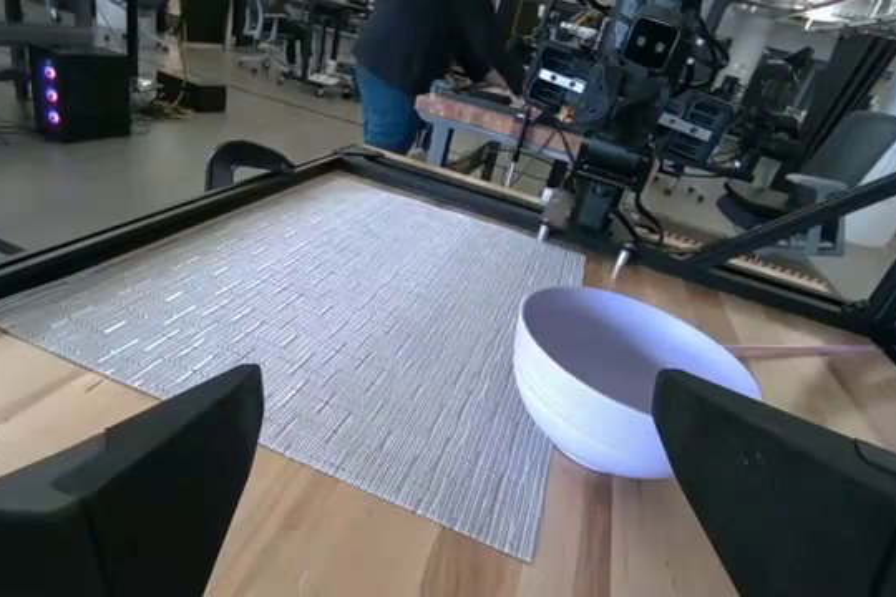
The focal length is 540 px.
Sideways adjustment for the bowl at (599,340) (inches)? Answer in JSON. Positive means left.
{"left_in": -4.6}
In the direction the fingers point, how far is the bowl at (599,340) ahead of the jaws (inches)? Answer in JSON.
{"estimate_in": 9.9}
